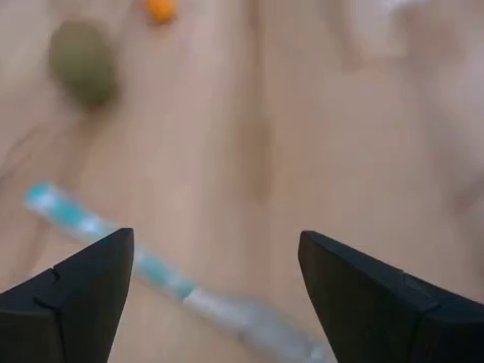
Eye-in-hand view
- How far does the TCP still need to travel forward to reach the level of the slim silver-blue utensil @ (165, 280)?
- 56 mm
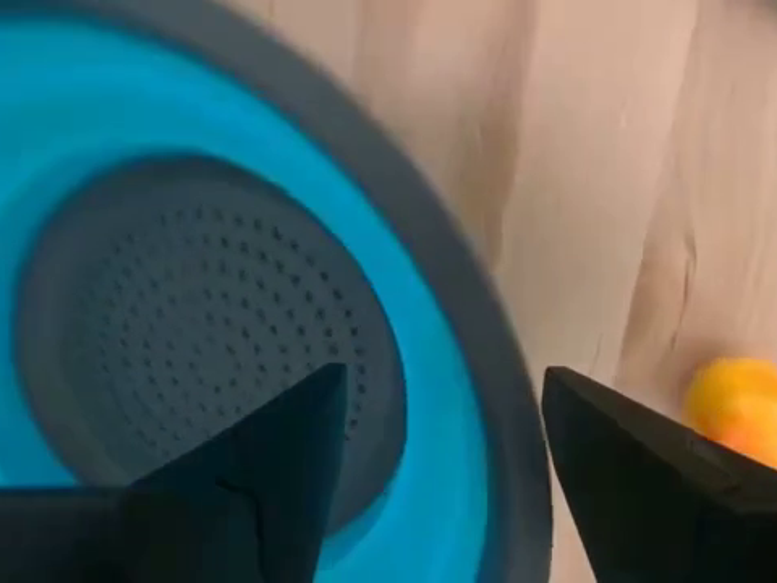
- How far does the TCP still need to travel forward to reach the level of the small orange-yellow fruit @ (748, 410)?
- 23 mm
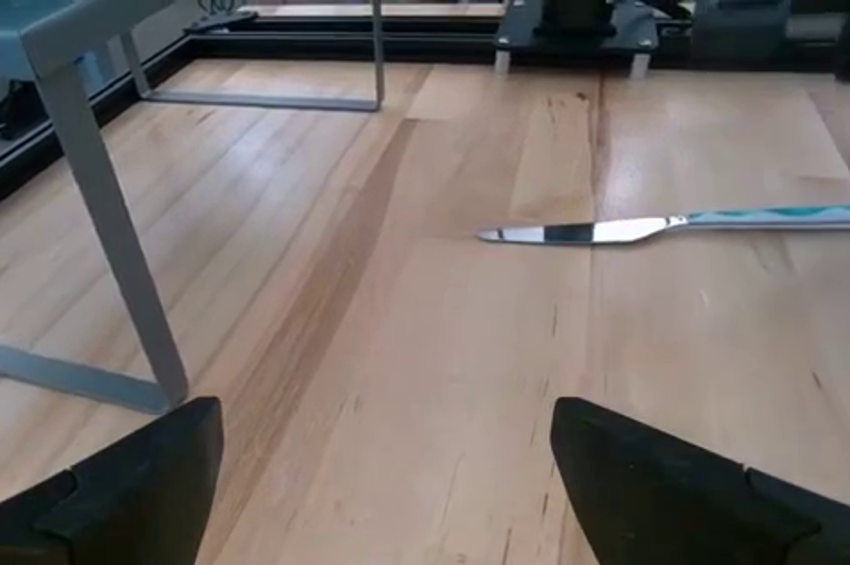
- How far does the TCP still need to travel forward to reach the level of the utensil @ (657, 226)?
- 215 mm
